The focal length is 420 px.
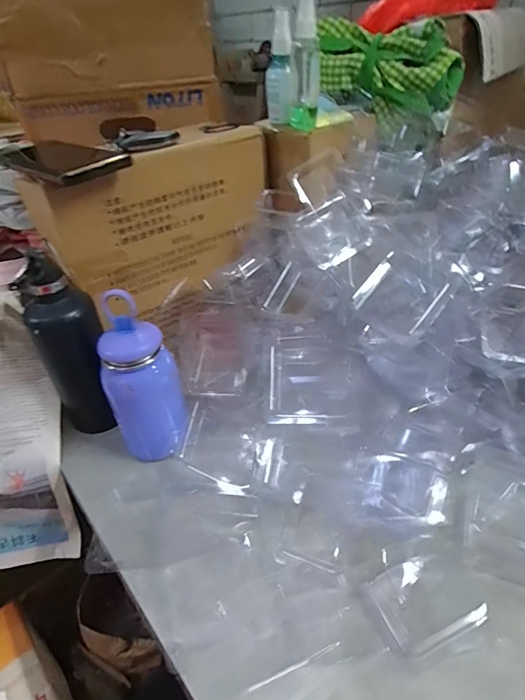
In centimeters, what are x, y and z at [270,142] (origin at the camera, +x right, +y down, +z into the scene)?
(1.1, -27.4, 55.0)

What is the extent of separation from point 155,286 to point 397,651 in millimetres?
464

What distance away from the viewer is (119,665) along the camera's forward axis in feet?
1.935

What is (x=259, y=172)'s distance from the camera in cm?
56.2

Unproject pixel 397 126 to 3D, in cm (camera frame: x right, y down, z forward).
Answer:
(18.4, -30.5, 56.9)

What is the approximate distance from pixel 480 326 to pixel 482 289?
4.6 centimetres

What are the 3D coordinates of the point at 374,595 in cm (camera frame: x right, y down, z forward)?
(9.2, 20.3, 34.5)

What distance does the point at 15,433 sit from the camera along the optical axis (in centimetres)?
48.7

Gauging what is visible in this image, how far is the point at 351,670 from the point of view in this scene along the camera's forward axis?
305 millimetres

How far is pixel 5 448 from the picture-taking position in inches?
19.00

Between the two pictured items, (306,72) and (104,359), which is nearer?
(104,359)

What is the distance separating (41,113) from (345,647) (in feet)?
2.723

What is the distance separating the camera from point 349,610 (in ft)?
1.104

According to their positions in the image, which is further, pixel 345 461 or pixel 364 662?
pixel 345 461

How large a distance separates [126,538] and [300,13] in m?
0.587

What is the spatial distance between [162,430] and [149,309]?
18.5 cm

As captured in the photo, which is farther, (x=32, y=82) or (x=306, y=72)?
(x=32, y=82)

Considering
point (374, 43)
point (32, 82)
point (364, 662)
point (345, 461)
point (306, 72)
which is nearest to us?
point (364, 662)

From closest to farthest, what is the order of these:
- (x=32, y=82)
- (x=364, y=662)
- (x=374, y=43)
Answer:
1. (x=364, y=662)
2. (x=374, y=43)
3. (x=32, y=82)

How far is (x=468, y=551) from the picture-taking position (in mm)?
365

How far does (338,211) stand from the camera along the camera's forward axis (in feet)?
1.692

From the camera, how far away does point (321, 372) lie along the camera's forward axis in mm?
461

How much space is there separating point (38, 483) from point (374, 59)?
2.239 ft
